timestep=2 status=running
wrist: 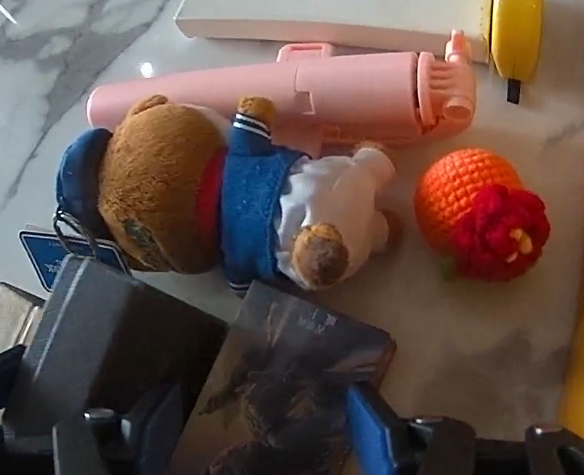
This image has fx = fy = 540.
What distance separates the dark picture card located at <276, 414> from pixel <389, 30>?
About 16.2 centimetres
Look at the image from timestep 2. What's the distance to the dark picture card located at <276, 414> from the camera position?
About 17.4 centimetres
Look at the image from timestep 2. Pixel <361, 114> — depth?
About 19.8 centimetres
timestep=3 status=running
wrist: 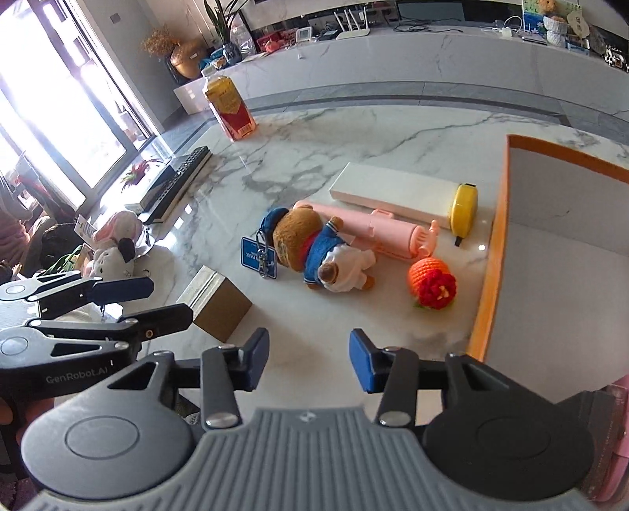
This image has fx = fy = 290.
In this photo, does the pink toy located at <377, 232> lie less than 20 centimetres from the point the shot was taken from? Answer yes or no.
No
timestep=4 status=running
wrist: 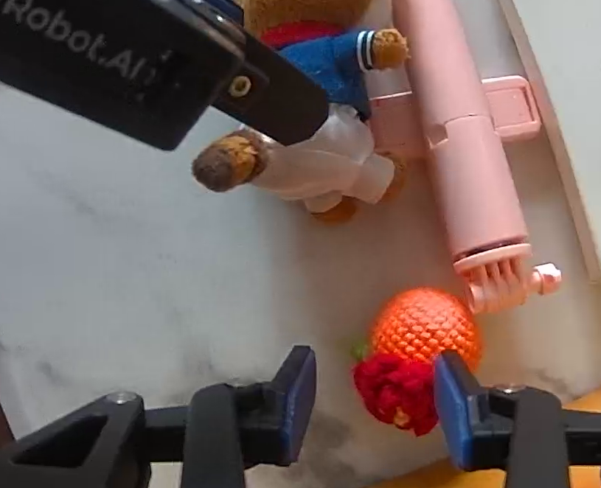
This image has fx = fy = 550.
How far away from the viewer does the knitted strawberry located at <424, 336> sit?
About 18.3 centimetres
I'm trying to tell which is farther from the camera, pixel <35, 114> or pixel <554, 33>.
Pixel <35, 114>
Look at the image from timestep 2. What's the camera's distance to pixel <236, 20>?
About 24.6 centimetres
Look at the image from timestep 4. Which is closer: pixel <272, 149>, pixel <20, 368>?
Pixel <272, 149>
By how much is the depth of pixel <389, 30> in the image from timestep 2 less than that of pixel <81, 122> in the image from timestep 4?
3.5 centimetres
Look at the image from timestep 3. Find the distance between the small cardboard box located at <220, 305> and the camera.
About 29.1 centimetres
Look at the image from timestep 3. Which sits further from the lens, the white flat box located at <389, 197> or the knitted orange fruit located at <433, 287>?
The white flat box
